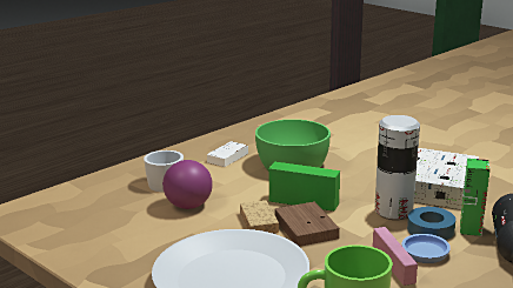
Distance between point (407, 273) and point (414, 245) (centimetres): 9.2
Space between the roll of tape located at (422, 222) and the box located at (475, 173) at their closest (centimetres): 0.7
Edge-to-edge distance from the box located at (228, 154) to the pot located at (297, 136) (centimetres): 3.7
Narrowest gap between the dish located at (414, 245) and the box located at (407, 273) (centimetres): 1.1
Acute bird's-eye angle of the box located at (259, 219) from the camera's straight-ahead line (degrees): 12
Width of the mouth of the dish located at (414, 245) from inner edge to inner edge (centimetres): 5.2
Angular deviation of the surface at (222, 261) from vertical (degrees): 90
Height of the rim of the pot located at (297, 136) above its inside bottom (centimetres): 5.4
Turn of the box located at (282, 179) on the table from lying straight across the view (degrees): 21
